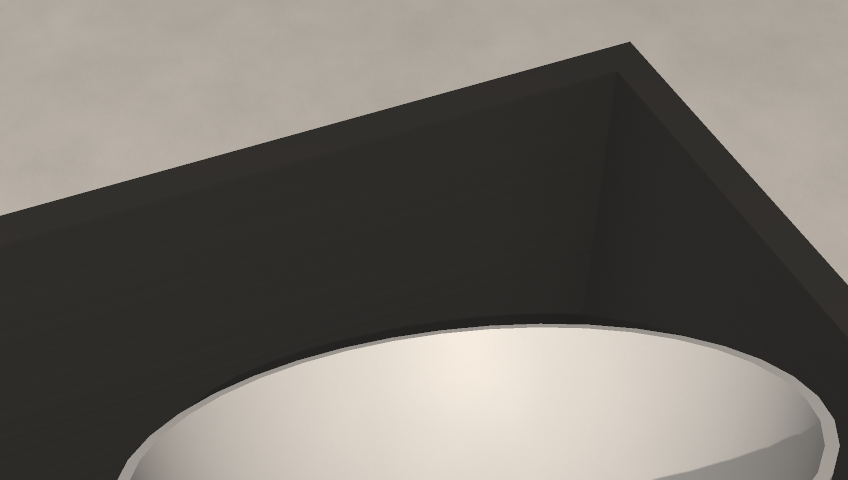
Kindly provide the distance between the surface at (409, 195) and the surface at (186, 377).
Best guess: 8.8 centimetres.
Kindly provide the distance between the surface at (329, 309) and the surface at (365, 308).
Best guess: 1.3 centimetres.
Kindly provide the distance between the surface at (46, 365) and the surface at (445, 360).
Best guess: 11.4 centimetres.
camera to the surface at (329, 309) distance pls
44.9 centimetres or so.
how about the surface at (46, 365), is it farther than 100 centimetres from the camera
No.
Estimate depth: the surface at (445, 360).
I'd estimate 40.1 centimetres.
